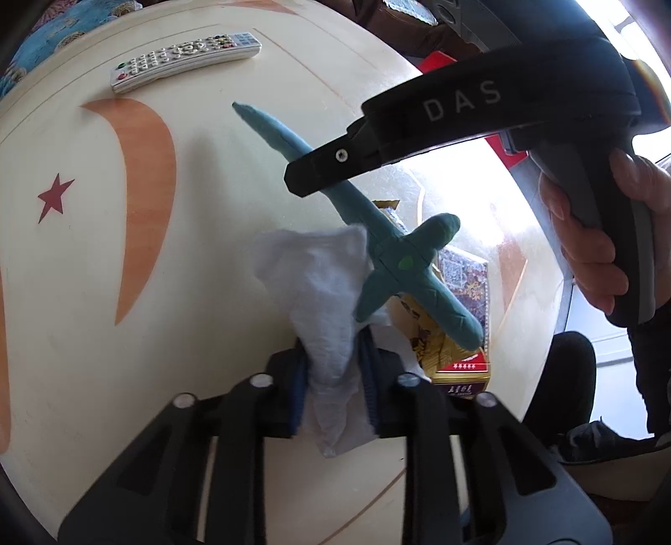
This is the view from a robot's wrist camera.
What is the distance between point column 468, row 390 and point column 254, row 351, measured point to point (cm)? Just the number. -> 13.1
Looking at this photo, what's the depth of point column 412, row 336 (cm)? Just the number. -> 13.4
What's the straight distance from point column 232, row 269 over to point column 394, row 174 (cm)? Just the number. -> 14.1
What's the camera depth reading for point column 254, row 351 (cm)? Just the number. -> 12.1
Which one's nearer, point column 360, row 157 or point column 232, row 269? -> point column 360, row 157
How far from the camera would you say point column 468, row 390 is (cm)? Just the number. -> 13.6
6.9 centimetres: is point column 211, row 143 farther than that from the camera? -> Yes.
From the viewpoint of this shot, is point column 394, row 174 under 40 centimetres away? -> Yes.
